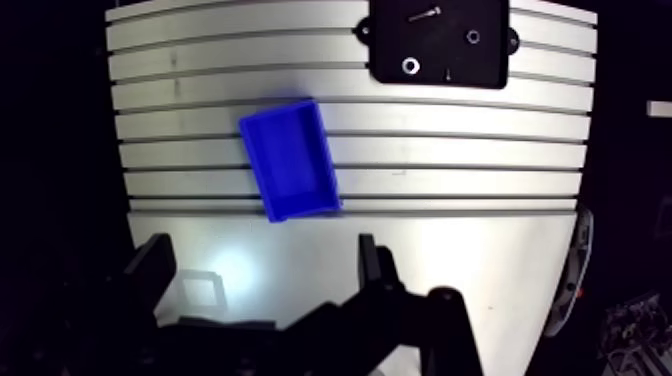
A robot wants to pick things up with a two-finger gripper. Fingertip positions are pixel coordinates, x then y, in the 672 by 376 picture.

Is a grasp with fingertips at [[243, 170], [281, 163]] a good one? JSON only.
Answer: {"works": true}

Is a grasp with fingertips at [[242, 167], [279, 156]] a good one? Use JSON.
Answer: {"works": true}

